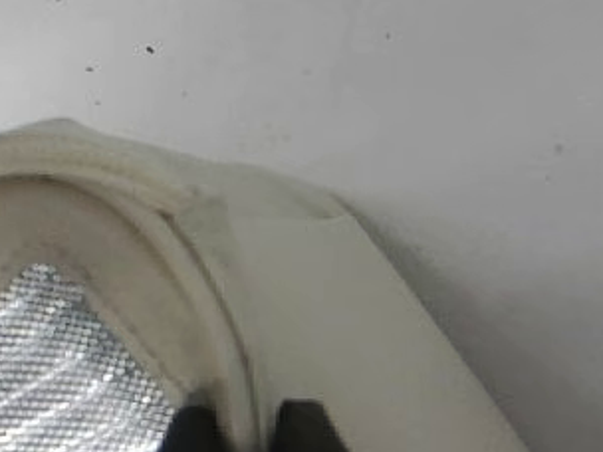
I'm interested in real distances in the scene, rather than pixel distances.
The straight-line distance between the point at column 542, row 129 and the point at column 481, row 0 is 3.5 cm.
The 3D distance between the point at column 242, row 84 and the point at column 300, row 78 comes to 1.6 cm.
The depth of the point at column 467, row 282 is 24.3 cm.
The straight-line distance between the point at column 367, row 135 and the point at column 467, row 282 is 4.5 cm.
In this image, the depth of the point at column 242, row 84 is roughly 26.0 cm.
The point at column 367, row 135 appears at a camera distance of 25.1 cm.
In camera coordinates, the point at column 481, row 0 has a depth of 24.5 cm.
